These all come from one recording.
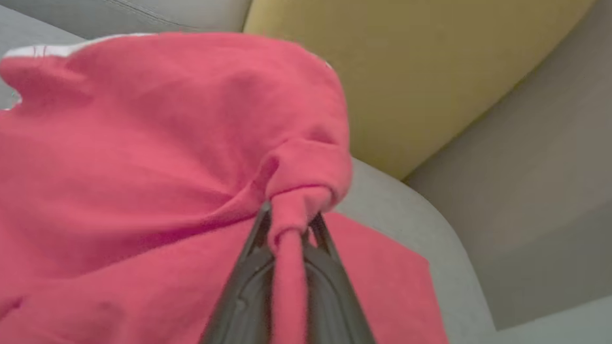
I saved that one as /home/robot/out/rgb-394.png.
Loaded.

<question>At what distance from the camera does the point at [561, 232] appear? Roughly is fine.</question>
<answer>about 329 mm</answer>
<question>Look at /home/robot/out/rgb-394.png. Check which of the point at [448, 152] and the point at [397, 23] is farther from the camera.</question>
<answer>the point at [448, 152]</answer>
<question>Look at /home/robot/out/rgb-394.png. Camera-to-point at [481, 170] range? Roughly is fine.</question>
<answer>about 433 mm</answer>
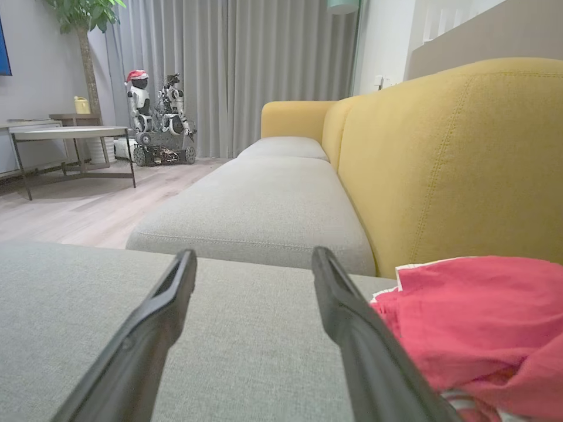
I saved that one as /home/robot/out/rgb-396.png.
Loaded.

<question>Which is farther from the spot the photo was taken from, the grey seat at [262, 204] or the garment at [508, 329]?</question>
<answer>the grey seat</answer>
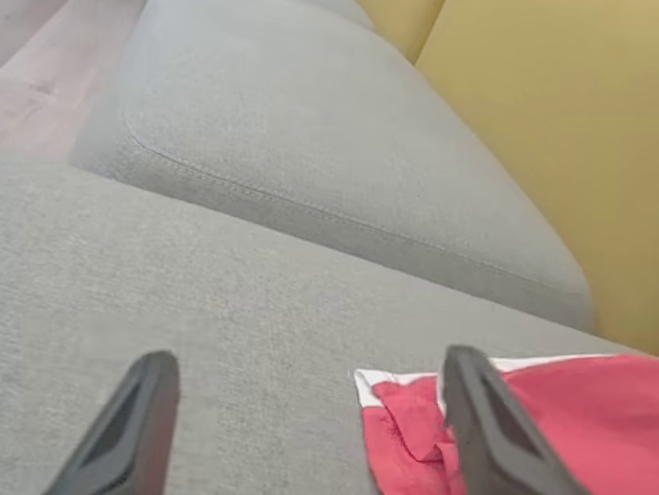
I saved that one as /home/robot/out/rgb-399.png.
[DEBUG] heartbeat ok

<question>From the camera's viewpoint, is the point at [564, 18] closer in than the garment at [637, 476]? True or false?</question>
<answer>false</answer>
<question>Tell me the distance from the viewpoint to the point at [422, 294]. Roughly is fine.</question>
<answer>about 445 mm</answer>
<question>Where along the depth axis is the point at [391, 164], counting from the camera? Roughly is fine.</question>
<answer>about 713 mm</answer>
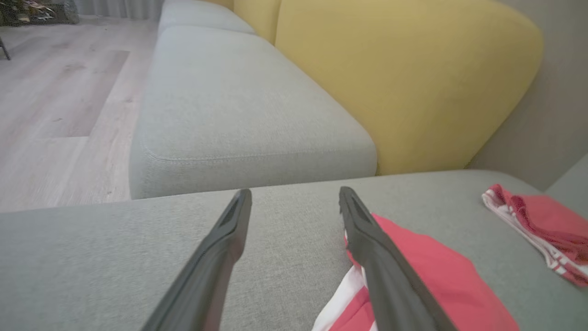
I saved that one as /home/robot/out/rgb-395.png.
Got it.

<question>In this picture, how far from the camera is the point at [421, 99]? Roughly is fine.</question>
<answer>about 511 mm</answer>
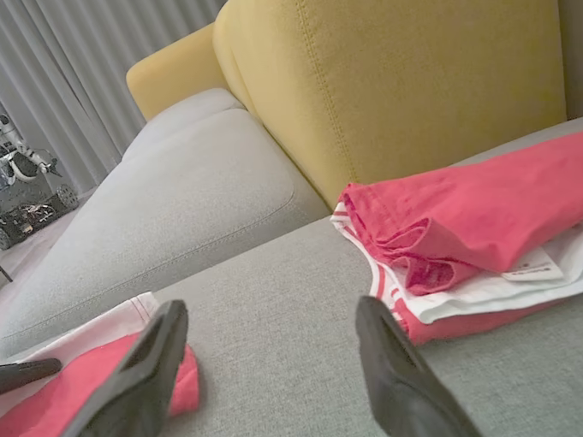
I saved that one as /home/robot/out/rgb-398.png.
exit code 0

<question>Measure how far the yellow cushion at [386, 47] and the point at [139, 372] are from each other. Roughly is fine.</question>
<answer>about 473 mm</answer>
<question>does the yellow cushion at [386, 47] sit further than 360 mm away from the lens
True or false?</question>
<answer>true</answer>
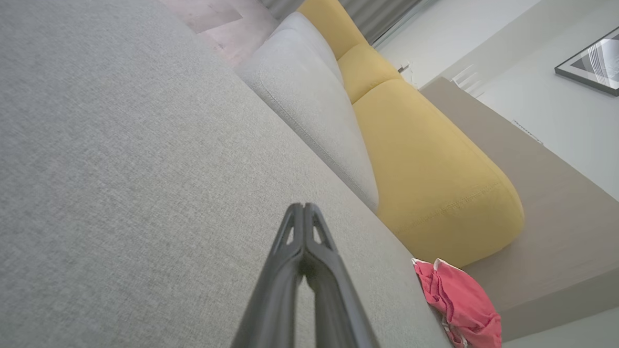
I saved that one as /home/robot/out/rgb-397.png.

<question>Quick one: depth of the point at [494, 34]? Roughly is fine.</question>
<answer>about 1670 mm</answer>
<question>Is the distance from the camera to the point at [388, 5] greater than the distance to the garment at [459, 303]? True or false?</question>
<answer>true</answer>
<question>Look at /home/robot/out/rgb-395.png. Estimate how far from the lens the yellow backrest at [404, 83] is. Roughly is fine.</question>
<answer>about 544 mm</answer>
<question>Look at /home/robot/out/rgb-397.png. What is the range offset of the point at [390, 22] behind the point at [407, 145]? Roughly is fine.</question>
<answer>about 2328 mm</answer>
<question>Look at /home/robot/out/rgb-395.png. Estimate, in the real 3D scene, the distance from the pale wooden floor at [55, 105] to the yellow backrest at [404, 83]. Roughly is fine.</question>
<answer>about 1428 mm</answer>
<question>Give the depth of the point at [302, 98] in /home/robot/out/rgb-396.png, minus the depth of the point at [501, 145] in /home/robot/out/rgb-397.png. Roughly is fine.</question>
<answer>2425 mm</answer>
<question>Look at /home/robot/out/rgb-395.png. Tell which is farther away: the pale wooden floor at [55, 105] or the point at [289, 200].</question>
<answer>the pale wooden floor at [55, 105]</answer>
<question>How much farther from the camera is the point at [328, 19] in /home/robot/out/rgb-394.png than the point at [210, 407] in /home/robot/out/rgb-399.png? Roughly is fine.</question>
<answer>64 mm</answer>
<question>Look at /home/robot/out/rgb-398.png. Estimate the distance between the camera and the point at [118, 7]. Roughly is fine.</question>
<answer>about 3280 mm</answer>
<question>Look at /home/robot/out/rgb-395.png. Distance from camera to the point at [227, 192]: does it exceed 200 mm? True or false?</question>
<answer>true</answer>
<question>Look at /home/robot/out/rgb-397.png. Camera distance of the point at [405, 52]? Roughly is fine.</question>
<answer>about 2470 mm</answer>
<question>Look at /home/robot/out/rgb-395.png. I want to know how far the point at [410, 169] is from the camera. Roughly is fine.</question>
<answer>about 593 mm</answer>
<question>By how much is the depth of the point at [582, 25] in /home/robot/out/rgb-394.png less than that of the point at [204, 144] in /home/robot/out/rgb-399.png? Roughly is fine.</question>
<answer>250 mm</answer>
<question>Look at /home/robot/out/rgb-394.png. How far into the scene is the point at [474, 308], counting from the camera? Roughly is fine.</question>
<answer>about 299 mm</answer>
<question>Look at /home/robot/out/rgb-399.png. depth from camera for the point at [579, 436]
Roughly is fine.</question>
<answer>about 287 mm</answer>
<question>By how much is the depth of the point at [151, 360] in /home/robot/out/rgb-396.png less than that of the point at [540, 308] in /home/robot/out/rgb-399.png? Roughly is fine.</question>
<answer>633 mm</answer>
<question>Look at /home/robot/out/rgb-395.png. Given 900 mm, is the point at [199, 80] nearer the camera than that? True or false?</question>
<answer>true</answer>
